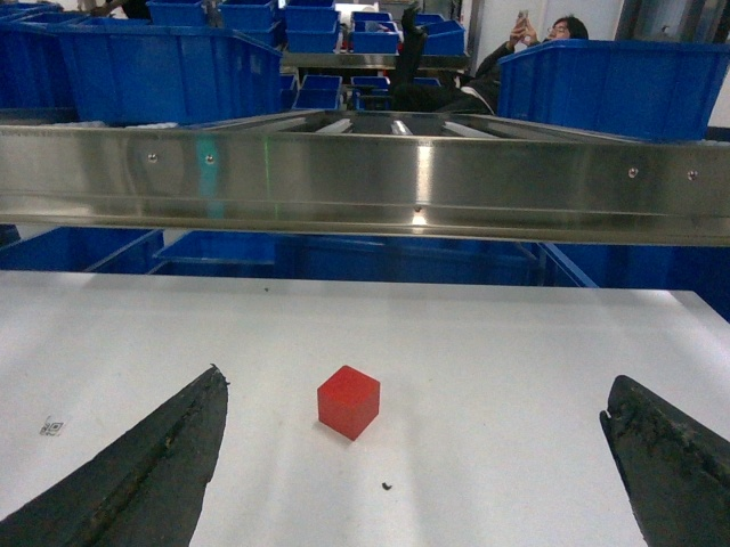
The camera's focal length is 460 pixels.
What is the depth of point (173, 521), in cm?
7.8
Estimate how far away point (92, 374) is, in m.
0.404
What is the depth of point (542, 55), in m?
0.939
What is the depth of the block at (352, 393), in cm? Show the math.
Physical size ≈ 4.7 cm
Opposite edges: (332, 427), (364, 374)
Size in the image = √((364 − 332)² + (427 − 374)²) = 62 px
Distance = focal length × physical size / size in the image = 460 × 4.7 / 62 = 34.9 cm
